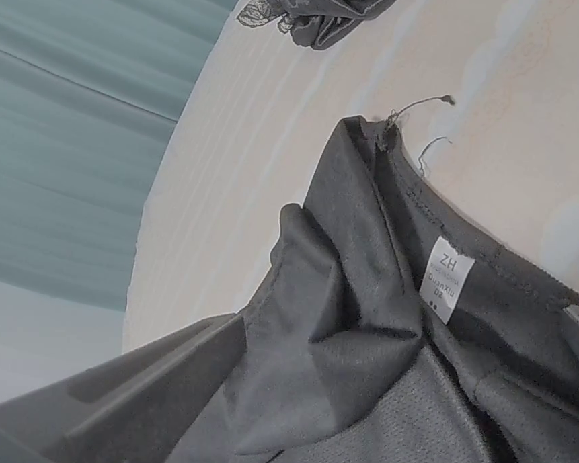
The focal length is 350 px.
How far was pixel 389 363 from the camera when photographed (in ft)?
0.406

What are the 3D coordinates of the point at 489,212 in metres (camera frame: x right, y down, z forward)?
(0.072, -0.005, 0.114)

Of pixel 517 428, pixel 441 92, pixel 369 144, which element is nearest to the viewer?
pixel 517 428

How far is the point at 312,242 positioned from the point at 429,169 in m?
0.067

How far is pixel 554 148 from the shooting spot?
0.091 metres

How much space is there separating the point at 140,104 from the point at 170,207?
96.8 centimetres

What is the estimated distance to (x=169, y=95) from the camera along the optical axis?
1584 millimetres

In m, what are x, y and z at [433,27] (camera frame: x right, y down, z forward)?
(0.074, -0.110, 0.155)

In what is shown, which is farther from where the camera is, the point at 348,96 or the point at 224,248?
the point at 224,248

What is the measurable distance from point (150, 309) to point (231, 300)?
0.571 m

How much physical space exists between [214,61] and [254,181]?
796 mm

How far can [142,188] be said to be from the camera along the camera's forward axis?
75.61 inches

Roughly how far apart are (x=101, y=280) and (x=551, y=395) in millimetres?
2676

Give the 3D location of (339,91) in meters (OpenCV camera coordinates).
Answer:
(0.033, -0.098, 0.232)

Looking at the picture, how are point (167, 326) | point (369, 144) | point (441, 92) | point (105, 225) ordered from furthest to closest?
point (105, 225), point (167, 326), point (369, 144), point (441, 92)

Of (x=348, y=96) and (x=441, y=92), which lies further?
(x=348, y=96)

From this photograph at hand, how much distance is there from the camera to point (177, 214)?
740mm

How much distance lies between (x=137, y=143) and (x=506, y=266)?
1.883 metres

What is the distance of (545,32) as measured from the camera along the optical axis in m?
0.095

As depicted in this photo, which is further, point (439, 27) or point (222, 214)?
point (222, 214)

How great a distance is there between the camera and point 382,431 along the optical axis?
5.01 inches

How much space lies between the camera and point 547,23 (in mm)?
94

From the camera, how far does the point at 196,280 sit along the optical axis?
0.473 m
